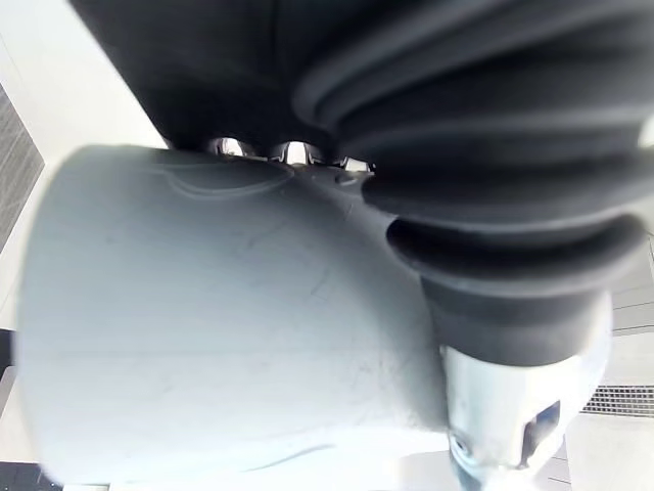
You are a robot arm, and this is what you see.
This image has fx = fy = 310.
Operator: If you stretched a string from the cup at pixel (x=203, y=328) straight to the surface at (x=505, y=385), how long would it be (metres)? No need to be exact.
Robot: 0.07 m
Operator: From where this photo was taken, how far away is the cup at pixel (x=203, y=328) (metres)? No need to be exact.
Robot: 0.07 m
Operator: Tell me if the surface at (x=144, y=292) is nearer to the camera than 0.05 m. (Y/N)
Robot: N
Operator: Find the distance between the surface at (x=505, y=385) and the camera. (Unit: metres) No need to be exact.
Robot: 0.07 m
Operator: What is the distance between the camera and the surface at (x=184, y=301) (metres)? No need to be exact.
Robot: 0.07 m
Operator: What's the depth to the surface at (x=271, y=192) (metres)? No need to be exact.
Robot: 0.08 m
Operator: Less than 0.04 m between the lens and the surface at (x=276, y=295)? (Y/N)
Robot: N
